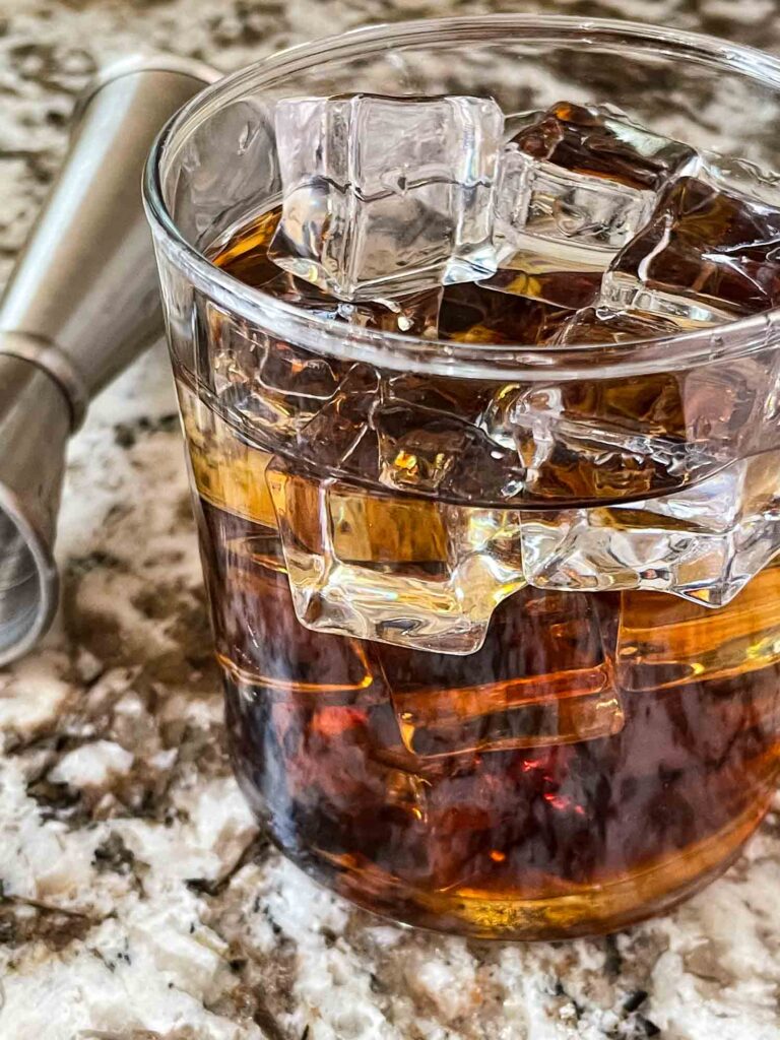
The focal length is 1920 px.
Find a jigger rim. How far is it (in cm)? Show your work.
Location: (142, 67)
Opposite edges: (79, 94), (217, 69)
Span in the image = sqrt((217 - 79)**2 + (94 - 69)**2) = 140 px
True span ~ 2.9 cm
Distance = focal length * true span / span in the image = 1920 * 2.9 / 140 = 39.8 cm
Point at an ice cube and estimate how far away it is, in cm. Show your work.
Location: (393, 563)
Opposite edges: (278, 529), (510, 594)
Span in the image = sqrt((510 - 278)**2 + (594 - 529)**2) = 241 px
True span ~ 3.0 cm
Distance = focal length * true span / span in the image = 1920 * 3.0 / 241 = 23.9 cm
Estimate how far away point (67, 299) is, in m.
0.35
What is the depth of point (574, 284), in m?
0.27
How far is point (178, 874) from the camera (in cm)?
29.2
